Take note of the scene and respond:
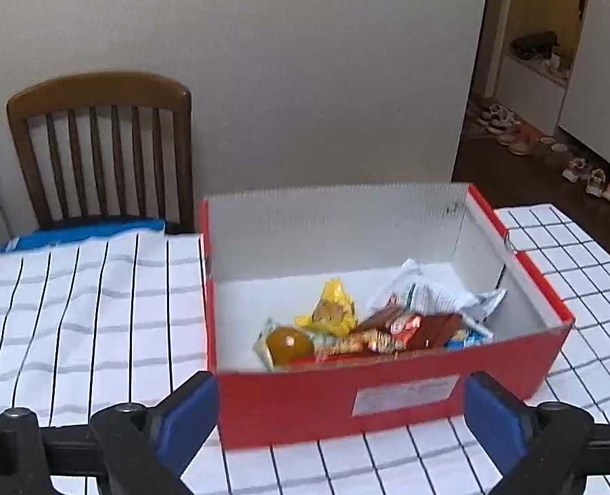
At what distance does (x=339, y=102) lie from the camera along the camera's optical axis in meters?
1.238

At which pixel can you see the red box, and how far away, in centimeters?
[387,396], 35.1 centimeters

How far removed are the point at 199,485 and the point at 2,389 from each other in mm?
213

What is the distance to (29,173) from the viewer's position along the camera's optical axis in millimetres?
1070

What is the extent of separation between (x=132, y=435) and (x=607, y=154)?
2.608 meters

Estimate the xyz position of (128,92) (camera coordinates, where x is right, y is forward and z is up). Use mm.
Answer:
(-378, 999, 330)

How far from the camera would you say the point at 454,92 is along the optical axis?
1.308m

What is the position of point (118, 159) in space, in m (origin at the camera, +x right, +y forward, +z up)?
(-0.435, 1.109, 0.205)

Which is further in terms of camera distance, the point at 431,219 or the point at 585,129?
the point at 585,129

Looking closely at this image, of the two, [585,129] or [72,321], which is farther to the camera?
[585,129]

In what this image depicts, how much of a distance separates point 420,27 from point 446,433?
41.86 inches

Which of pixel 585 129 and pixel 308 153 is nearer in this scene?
pixel 308 153

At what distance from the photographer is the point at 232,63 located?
110.1 cm

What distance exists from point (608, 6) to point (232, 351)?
2.434 meters

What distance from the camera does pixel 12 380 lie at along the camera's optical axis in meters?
0.403

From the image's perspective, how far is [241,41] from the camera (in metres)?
1.076

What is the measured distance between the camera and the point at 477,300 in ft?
1.396

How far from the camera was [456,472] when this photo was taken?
1.177 ft
